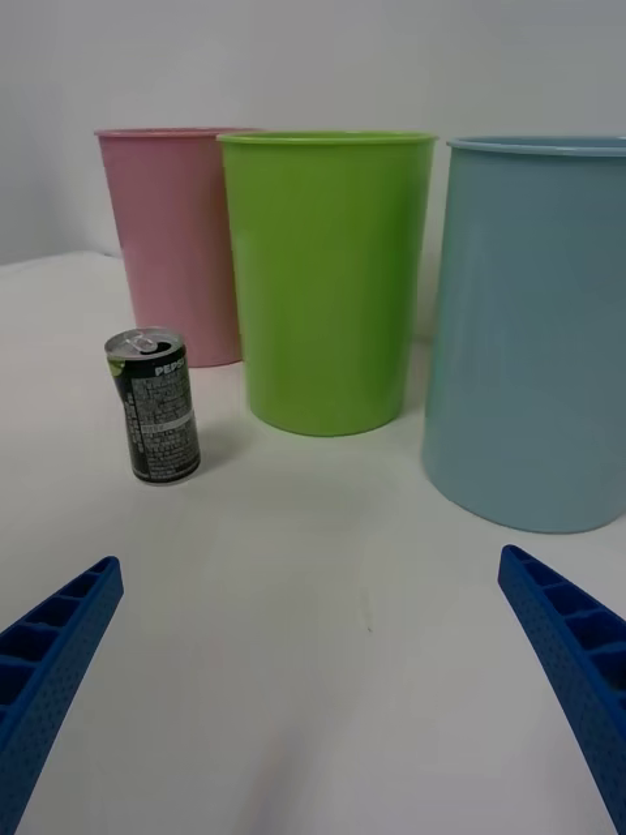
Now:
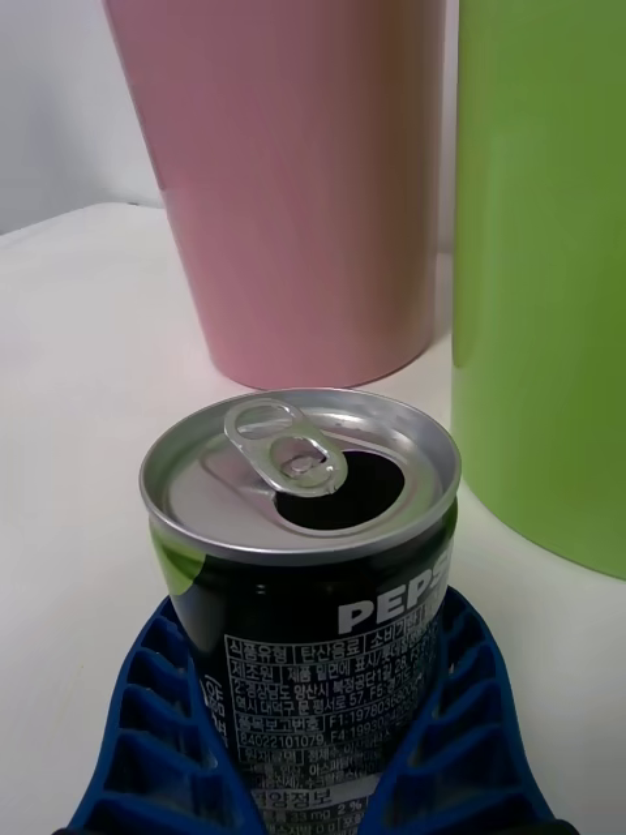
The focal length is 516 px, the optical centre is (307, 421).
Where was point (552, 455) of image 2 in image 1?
[264, 379]
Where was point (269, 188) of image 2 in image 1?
[173, 263]
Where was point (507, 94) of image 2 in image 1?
[236, 248]
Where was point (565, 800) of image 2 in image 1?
[234, 481]
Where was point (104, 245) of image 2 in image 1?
[82, 279]
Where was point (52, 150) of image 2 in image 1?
[50, 207]
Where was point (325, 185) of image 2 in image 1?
[199, 265]
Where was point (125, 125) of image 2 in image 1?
[108, 201]
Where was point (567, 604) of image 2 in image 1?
[267, 440]
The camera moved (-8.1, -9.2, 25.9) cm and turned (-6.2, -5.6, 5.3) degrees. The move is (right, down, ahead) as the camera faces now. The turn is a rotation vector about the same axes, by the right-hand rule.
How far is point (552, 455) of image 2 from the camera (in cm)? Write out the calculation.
Same point in image 1: (264, 379)
Lens distortion: small
With the camera's turn undone = (264, 379) rotated by (6.2, 5.6, -5.3) degrees = (308, 324)
Disparity in x = 308 - 552 = -244 px
Pixels from centre = 308 - 307 = 1 px
Depth = (focal length × move right - pixels from centre × move ahead) / disparity = (516 × (-8.1) - 1 × 25.9) / (-244) = (-4179.6 - 25.9) / (-244) = -4205.5 / (-244) = 17.2 cm
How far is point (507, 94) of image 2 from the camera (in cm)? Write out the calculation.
Same point in image 1: (236, 248)
Lens distortion: small
With the camera's turn undone = (236, 248) rotated by (6.2, 5.6, -5.3) degrees = (266, 191)
Disparity in x = 266 - 507 = -241 px
Pixels from centre = 266 - 307 = -41 px
Depth = (focal length × move right - pixels from centre × move ahead) / disparity = (516 × (-8.1) - (-41) × 25.9) / (-241) = (-4179.6 - (-1061.9)) / (-241) = -3117.7 / (-241) = 12.9 cm
